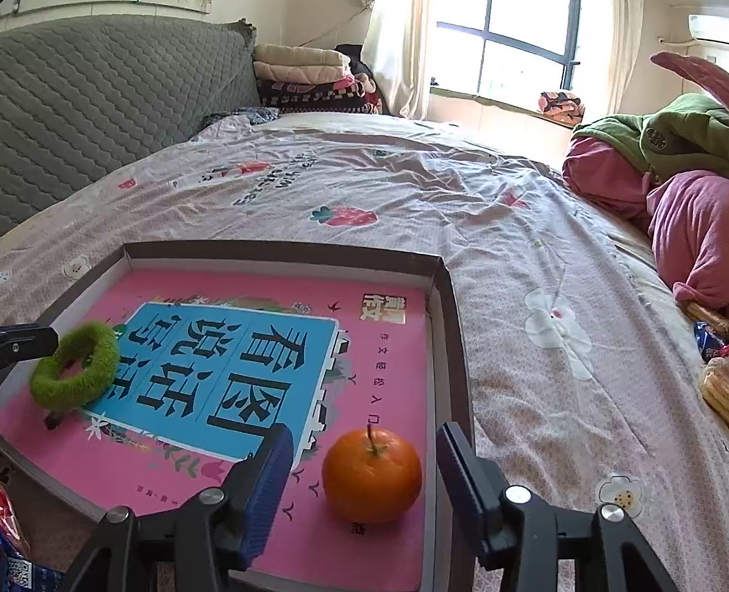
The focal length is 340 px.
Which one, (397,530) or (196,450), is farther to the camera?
(196,450)

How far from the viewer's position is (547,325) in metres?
0.233

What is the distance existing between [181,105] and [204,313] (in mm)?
1178

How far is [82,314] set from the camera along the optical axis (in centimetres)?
21.6

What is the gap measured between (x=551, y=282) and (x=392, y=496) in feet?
0.913

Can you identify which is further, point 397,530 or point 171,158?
point 171,158

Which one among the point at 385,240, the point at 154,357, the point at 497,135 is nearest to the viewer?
the point at 154,357

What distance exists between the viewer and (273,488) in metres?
0.083

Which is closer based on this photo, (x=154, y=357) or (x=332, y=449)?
(x=332, y=449)

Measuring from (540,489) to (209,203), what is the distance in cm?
46.7

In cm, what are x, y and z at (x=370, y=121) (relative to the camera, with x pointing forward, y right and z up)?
(126.6, 2.4, 73.3)

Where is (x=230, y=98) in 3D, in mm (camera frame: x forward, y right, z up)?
(1278, -609, 945)

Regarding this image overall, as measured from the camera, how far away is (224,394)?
16.6 centimetres

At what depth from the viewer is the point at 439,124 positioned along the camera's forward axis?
1.405 metres

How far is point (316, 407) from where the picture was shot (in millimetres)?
163

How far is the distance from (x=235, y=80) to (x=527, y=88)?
2766 mm

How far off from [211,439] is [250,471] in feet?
0.256

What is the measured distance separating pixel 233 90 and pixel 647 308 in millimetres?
1697

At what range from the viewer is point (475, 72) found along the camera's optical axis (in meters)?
2.633

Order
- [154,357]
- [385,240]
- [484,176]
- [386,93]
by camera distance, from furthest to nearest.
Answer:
[386,93], [484,176], [385,240], [154,357]

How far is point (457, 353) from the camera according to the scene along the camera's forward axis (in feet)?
0.545

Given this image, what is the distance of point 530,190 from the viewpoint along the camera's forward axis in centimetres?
54.5

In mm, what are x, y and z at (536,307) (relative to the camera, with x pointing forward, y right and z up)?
(256, 144, -6)
